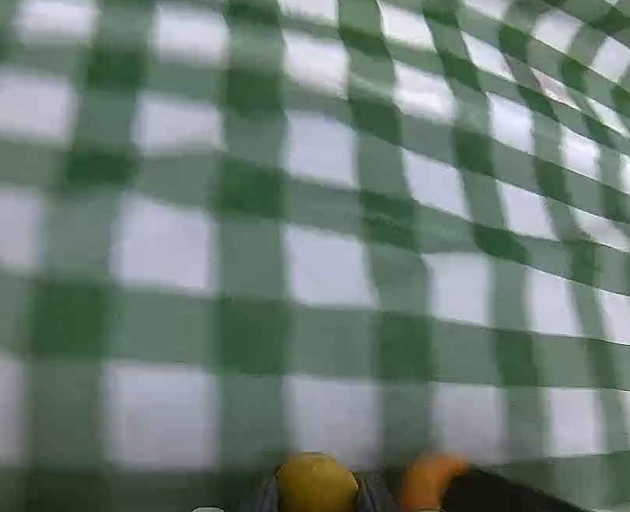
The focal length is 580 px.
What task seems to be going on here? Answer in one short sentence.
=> A gripper seems to be picking up or holding a small round yellow object.
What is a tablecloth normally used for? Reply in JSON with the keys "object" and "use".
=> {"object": "tablecloth", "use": "covering a table to protect or decorate it"}
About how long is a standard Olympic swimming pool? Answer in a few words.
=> 50 metres
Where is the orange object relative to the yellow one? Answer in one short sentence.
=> The orange object is to the right of the yellow one.
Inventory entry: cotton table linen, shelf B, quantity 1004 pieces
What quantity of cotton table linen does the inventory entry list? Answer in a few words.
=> 1004 pieces
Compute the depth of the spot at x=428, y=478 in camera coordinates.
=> 17.9 centimetres
